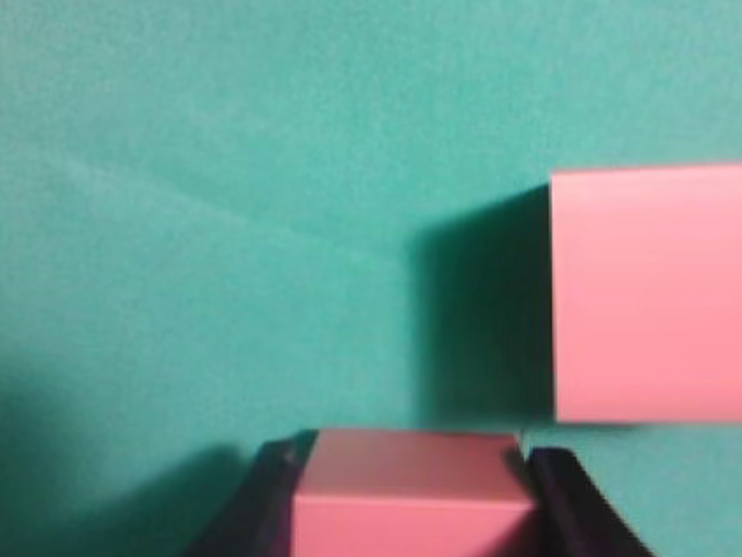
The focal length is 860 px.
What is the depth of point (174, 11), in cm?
14.0
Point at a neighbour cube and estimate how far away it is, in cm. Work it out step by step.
Pixel: (691, 294)
Edge pixels: (690, 166), (690, 422)
Size in pixels = 422 - 166 = 256 px
Physical size ~ 3.0 cm
Distance from the camera = focal length * physical size / size in pixels = 860 * 3.0 / 256 = 10.1 cm
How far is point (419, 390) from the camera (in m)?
0.136
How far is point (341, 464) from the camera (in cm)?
11.6
